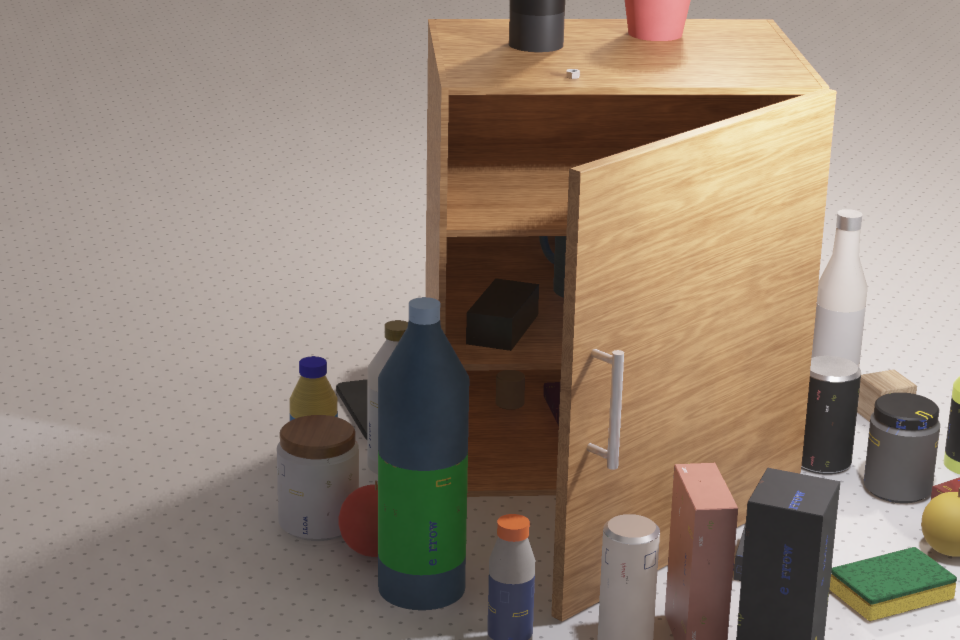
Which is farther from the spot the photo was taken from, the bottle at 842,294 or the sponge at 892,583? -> the bottle
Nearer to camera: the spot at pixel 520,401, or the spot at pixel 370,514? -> the spot at pixel 370,514
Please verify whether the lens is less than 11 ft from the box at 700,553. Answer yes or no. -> yes
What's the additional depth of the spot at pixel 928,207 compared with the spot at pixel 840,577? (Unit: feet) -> approx. 3.6 ft
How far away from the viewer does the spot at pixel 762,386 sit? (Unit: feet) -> approx. 6.8 ft
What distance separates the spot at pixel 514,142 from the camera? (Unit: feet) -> approx. 7.5 ft
